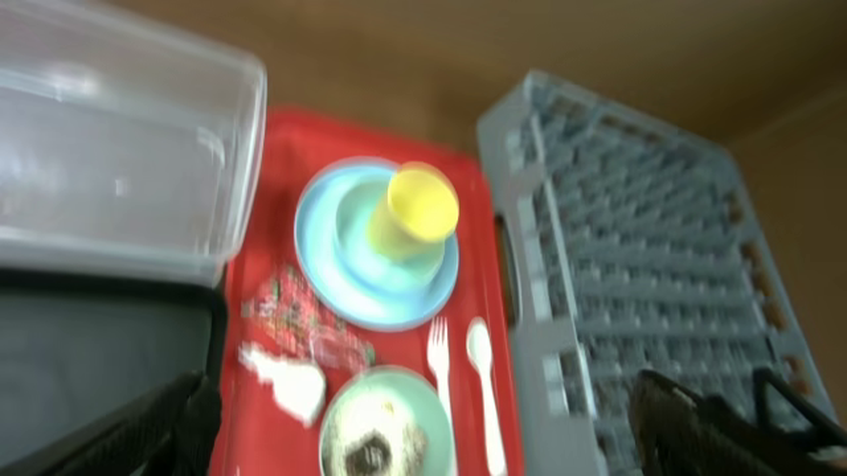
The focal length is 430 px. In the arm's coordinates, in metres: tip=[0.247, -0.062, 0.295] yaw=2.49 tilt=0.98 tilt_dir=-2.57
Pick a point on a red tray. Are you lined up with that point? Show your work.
Red tray: pixel (266, 444)
Going straight down, the gripper lands at: (247, 426)
Error right in the image ~ 0.017 m
Error up in the image ~ -0.014 m
Image right, in the arm's axes = (cos(yaw), sin(yaw)) = (cos(2.49), sin(2.49)) = (-0.795, 0.606)
Image up, in the arm's axes = (-sin(yaw), cos(yaw)) = (-0.606, -0.795)
Move = error right * image right + error up * image up = 0.017 * (-0.795, 0.606) + (-0.014) * (-0.606, -0.795) = (-0.005, 0.021) m
Goal = tip + move = (0.247, -0.062) + (-0.005, 0.021) = (0.242, -0.041) m
Distance to move = sqrt((-0.005)**2 + 0.021**2) = 0.022 m
Lined up (within 0.02 m)? 0.022 >= 0.02, so no
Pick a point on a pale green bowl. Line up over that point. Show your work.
Pale green bowl: pixel (389, 378)
Going straight down, the gripper lands at: (247, 426)
Error right in the image ~ 0.111 m
Error up in the image ~ 0.042 m
Image right, in the arm's axes = (cos(yaw), sin(yaw)) = (cos(2.49), sin(2.49)) = (-0.795, 0.606)
Image up, in the arm's axes = (-sin(yaw), cos(yaw)) = (-0.606, -0.795)
Move = error right * image right + error up * image up = 0.111 * (-0.795, 0.606) + 0.042 * (-0.606, -0.795) = (-0.114, 0.034) m
Goal = tip + move = (0.247, -0.062) + (-0.114, 0.034) = (0.133, -0.028) m
Distance to move = sqrt((-0.114)**2 + 0.034**2) = 0.119 m
Lined up to begin with (within 0.02 m)? 0.119 >= 0.02, so no
